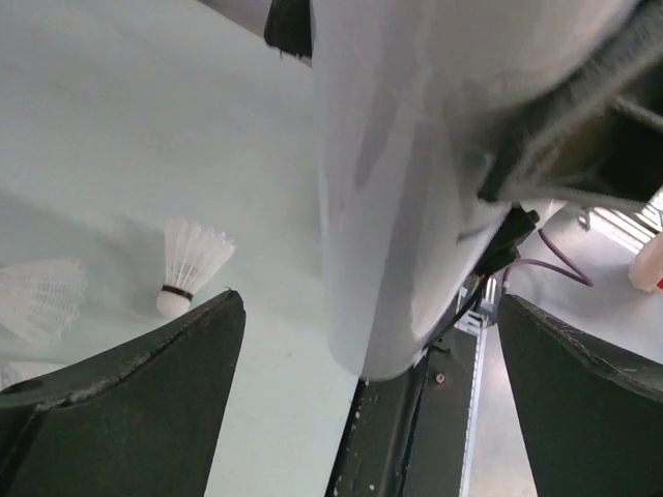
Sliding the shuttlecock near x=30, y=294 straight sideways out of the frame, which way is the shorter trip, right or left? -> left
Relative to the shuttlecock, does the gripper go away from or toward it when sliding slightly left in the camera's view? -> toward
